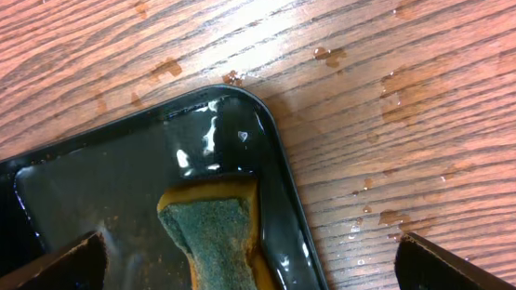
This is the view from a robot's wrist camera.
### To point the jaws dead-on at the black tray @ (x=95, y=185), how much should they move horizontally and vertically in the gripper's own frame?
9.9 cm left, then 3.6 cm down

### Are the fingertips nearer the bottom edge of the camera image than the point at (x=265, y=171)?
yes

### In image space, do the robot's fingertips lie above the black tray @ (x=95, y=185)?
no

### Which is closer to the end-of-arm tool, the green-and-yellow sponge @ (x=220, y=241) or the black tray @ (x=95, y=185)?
green-and-yellow sponge

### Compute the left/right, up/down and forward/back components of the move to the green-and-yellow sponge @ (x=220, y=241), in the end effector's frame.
1.6 cm left, then 4.5 cm down, then 5.1 cm forward

